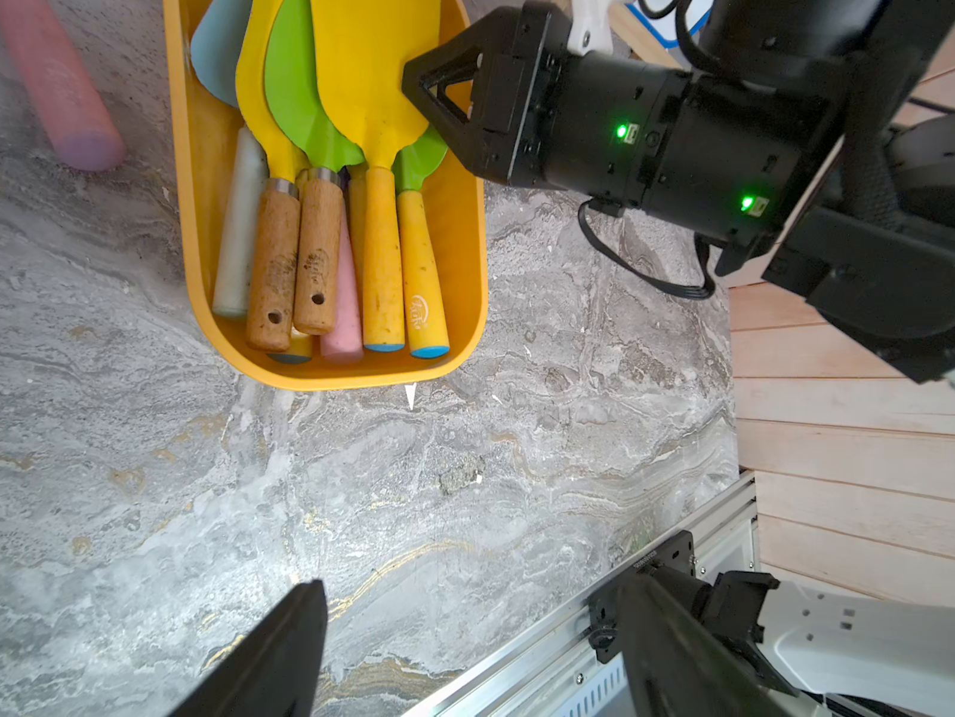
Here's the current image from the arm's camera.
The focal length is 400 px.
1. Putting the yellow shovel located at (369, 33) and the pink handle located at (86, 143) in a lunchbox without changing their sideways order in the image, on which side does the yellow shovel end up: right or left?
right
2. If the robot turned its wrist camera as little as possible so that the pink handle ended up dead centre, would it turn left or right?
left
